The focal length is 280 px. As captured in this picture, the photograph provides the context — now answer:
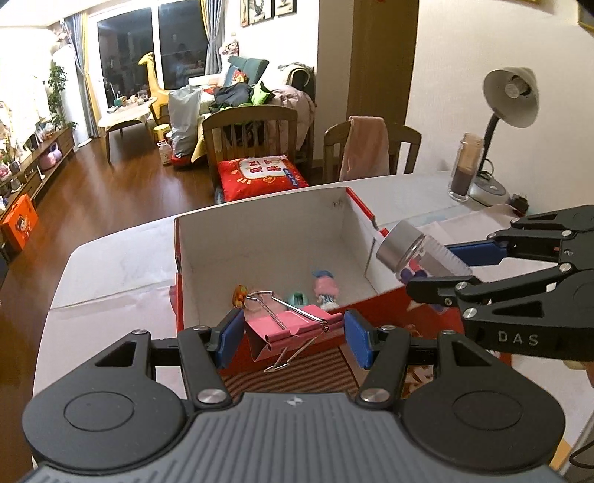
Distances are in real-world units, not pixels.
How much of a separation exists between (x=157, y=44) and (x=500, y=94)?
4.734 meters

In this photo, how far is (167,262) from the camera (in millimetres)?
460

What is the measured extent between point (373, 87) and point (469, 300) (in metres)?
2.410

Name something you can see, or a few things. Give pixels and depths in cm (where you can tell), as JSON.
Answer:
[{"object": "white table", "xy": [122, 260], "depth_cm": 46.3}, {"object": "desk lamp", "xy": [508, 100], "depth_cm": 40.7}, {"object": "large pink binder clip", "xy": [293, 328], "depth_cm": 14.0}, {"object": "bottle", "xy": [415, 252], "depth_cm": 17.9}, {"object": "red cushion", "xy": [260, 174], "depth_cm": 108.8}, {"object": "tall glass jar", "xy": [466, 167]}]

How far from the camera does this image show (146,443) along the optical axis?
0.040 m

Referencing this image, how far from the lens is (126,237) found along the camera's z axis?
51.0cm

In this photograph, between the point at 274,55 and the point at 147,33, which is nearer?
the point at 274,55

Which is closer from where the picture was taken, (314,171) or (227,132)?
(227,132)

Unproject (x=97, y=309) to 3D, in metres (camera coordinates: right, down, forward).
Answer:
(-0.331, 0.105, 0.374)

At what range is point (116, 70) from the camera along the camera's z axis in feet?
10.153

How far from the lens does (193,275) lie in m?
0.429

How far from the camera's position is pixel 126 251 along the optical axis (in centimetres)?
48.0

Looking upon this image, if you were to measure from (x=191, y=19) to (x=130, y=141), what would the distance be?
7.258 ft

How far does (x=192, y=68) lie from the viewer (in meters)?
3.646

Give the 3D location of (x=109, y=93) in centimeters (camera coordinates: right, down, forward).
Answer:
(-301.6, -252.5, 328.1)

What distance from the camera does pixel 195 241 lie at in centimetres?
41.2

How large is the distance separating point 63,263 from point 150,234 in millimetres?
1625

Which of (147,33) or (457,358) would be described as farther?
(147,33)
